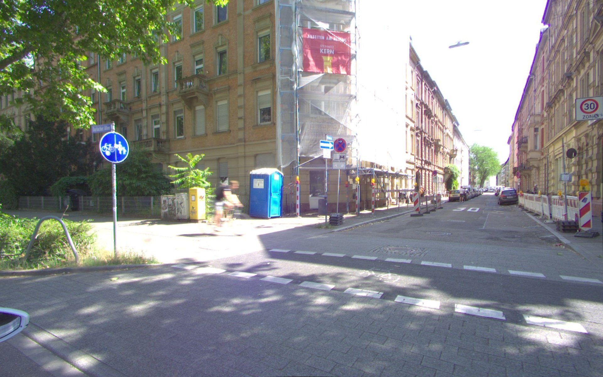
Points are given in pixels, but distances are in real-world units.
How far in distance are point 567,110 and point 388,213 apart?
1488 cm

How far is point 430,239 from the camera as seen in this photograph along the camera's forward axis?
921 cm

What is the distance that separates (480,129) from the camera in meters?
36.2

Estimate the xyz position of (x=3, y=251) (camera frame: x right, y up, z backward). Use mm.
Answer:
(-5971, -1103, -6176)

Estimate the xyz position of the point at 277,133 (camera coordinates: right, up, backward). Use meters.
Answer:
(-1.31, 3.12, -16.59)

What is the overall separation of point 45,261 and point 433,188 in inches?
1830

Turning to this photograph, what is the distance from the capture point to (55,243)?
20.8 feet

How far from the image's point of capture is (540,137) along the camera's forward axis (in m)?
32.3

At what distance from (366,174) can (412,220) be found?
4.80 m

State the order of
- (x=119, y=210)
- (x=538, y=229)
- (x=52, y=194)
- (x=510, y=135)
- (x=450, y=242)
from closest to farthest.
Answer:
1. (x=450, y=242)
2. (x=538, y=229)
3. (x=119, y=210)
4. (x=52, y=194)
5. (x=510, y=135)

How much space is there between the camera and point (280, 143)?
15.2m

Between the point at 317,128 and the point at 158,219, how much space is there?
8.98m

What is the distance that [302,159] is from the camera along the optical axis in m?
17.7

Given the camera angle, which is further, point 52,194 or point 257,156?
point 52,194

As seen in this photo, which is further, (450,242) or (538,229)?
(538,229)

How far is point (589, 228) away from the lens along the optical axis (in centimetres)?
900

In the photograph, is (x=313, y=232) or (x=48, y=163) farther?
(x=48, y=163)

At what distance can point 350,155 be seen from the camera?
18.9m

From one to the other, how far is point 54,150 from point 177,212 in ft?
53.8

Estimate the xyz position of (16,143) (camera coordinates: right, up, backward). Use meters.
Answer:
(-19.99, 3.44, -21.57)

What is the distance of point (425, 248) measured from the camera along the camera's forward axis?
24.3ft

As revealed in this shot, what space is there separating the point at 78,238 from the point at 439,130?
53.6 meters

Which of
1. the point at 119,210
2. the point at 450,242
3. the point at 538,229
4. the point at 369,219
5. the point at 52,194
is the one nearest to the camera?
the point at 450,242
